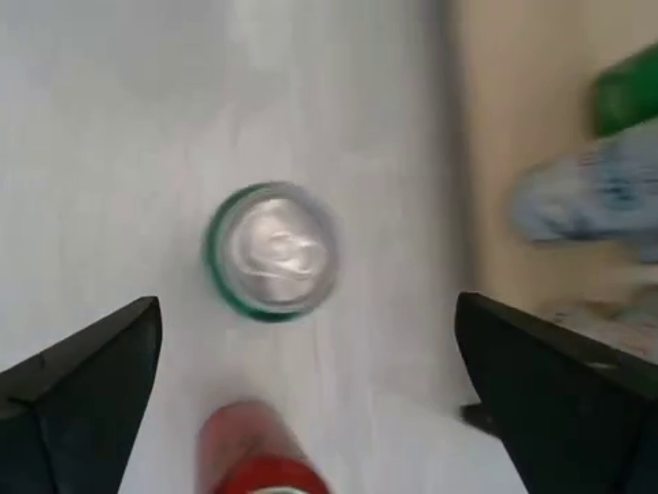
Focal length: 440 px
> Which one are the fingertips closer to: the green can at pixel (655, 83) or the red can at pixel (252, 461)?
the red can
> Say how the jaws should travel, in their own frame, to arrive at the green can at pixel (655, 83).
right 8.9 inches, then up 2.1 inches, then forward 7.5 inches
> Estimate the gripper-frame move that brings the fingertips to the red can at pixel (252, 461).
left 0.7 inches, then down 4.1 inches, then forward 2.2 inches
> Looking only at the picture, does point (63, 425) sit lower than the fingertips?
yes
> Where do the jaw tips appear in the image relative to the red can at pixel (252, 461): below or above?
above
